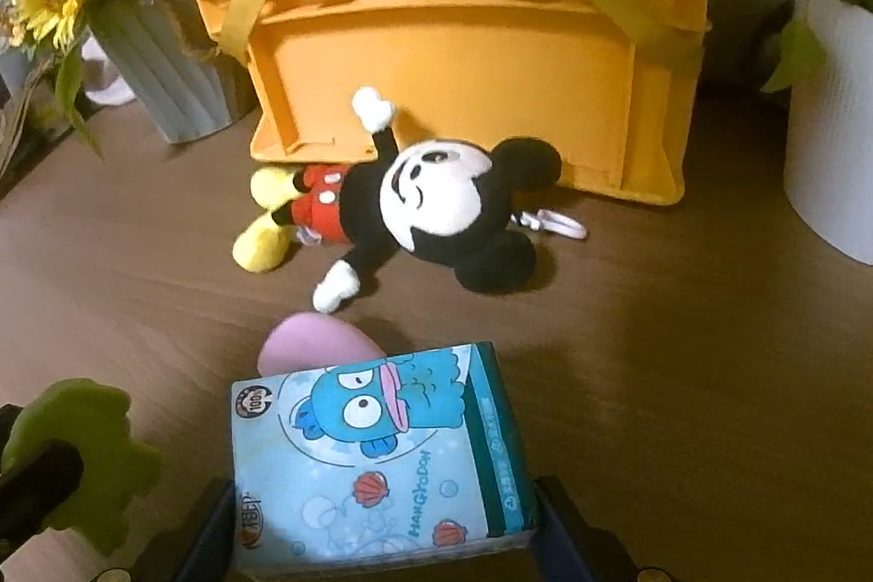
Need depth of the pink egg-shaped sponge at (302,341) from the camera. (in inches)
7 in
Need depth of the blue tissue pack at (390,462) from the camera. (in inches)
4 in
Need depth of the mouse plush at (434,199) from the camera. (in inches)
8 in
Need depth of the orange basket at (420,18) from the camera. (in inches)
8 in
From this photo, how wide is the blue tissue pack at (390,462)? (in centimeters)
7 cm
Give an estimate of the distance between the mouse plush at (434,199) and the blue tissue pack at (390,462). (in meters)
0.13 m
